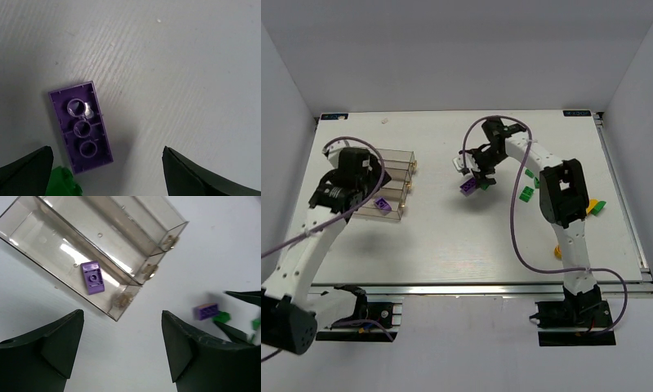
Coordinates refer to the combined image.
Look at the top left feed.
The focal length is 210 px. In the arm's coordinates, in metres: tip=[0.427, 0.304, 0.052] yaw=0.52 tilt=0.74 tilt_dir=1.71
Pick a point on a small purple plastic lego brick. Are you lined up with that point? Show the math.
Small purple plastic lego brick: at (80, 127)
Going straight down, the gripper lands at: (101, 146)
Offset right in the picture ≈ -0.016 m
Offset up in the picture ≈ 0.015 m
Picture right, in the arm's axes = (cos(yaw), sin(yaw)) = (cos(0.52), sin(0.52)) = (0.868, 0.497)
Picture up, in the arm's axes = (-sin(yaw), cos(yaw)) = (-0.497, 0.868)
Move = offset right × picture right + offset up × picture up = -0.016 × (0.868, 0.497) + 0.015 × (-0.497, 0.868) = (-0.021, 0.005) m
Target = tip + move = (0.427, 0.304) + (-0.021, 0.005) = (0.406, 0.309) m
Length of the move = √((-0.021)² + 0.005²) = 0.022 m
Lined up (within 0.02 m)? 0.022 ≥ 0.02, so no
